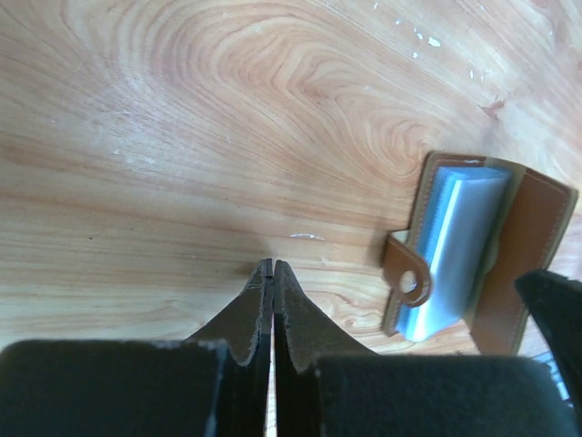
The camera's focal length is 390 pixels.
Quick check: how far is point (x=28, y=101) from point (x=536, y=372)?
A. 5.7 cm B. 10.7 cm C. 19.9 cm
B
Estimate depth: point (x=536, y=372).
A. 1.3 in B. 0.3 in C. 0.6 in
A
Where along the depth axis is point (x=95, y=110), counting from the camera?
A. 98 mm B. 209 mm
A
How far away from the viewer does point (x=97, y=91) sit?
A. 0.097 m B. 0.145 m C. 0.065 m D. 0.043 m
A
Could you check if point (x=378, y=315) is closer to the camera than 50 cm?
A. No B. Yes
B
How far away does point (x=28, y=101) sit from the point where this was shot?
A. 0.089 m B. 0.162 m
A
